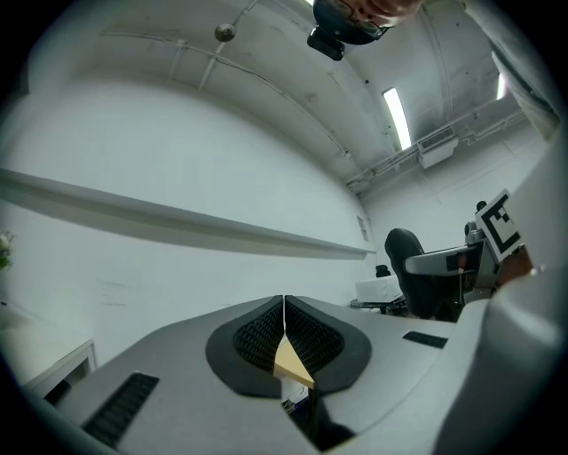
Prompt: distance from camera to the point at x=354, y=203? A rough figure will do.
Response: 289 centimeters.

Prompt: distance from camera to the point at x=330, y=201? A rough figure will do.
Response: 195 centimeters.

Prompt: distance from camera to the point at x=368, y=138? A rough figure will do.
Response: 201 centimeters.

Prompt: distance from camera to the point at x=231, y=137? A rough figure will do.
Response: 109 centimeters.

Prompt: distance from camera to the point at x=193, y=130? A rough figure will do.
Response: 83 centimeters.

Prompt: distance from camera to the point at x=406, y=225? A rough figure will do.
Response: 242 centimeters.

